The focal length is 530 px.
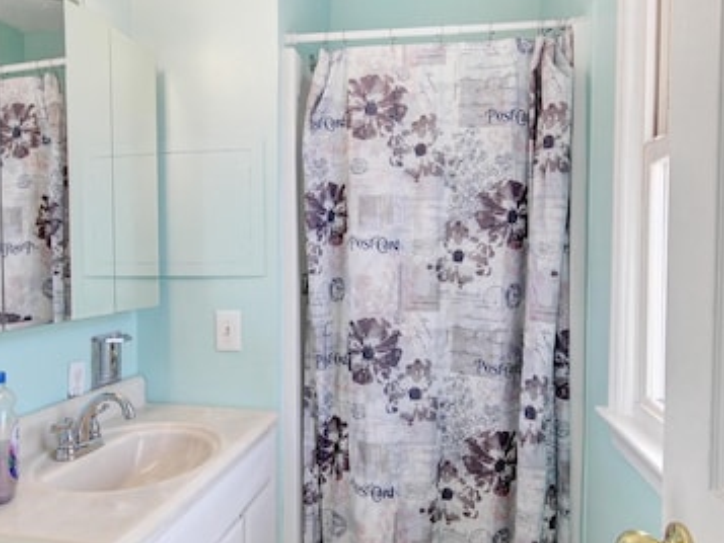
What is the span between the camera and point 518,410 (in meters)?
1.80

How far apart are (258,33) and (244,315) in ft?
3.06

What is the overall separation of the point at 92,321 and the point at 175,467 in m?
0.51

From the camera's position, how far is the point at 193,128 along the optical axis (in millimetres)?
1725

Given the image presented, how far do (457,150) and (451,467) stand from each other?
106 centimetres

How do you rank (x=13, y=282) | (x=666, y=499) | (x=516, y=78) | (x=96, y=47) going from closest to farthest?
(x=666, y=499) → (x=13, y=282) → (x=96, y=47) → (x=516, y=78)

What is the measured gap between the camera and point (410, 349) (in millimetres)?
1789

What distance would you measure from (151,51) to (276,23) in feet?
1.42

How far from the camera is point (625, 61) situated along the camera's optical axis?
133 cm

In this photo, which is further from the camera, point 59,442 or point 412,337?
point 412,337

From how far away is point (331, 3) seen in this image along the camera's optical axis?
2.56 meters

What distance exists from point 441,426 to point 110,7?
1.76 metres

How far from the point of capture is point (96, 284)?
4.76 feet

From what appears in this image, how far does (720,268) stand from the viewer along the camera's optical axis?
1.93 feet

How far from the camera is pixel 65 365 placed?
56.3 inches

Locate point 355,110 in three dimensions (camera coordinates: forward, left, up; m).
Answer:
(1.76, 0.03, 0.54)

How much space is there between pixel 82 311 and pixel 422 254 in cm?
106

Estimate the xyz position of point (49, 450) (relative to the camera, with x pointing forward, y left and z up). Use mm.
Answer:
(1306, 819, -467)

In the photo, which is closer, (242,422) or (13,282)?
(13,282)

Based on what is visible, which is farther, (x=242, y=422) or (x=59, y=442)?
(x=242, y=422)

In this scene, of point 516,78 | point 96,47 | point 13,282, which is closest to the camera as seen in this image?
point 13,282

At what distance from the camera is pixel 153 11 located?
174 centimetres

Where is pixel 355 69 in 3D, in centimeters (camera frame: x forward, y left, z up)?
(177, 3, 68)
